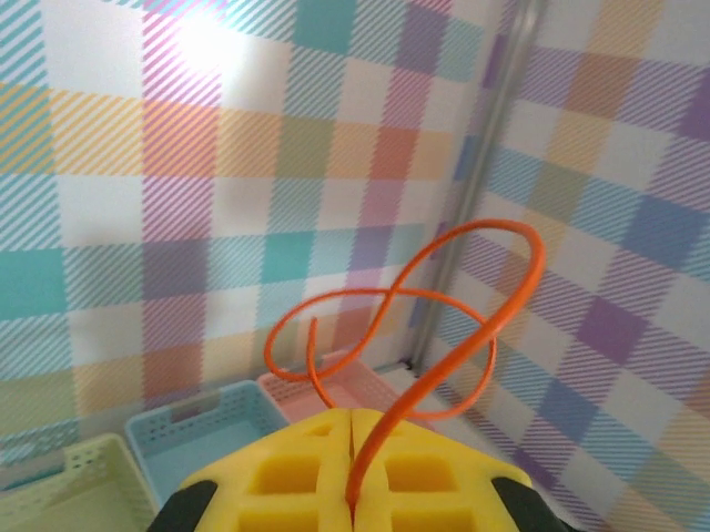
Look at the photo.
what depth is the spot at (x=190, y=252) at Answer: ~59.9 cm.
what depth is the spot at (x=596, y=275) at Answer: ~71.4 cm.
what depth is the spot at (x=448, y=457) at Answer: ~6.9 cm.
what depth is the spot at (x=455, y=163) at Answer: ~83.7 cm.
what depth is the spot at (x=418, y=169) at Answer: ~78.5 cm.
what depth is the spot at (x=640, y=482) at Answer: ~69.1 cm.
